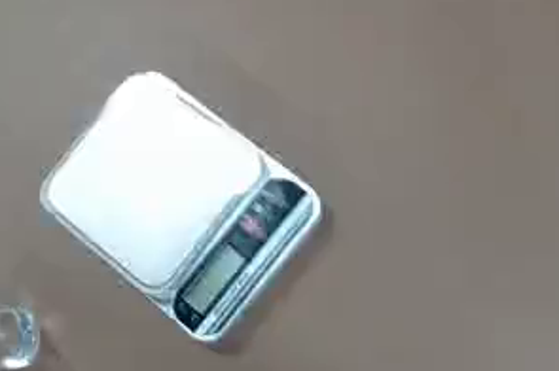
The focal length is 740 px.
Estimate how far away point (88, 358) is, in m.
0.603
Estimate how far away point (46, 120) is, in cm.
66.4
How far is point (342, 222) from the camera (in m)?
0.584
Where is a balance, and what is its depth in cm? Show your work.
Location: (196, 216)
Endpoints: (90, 129), (271, 278)
Size in pixels = sqrt((271 - 90)**2 + (278 - 129)**2) = 234 px
Real size ~ 19.6 cm
Depth = focal length * real size / size in pixels = 740 * 19.6 / 234 = 62.0 cm
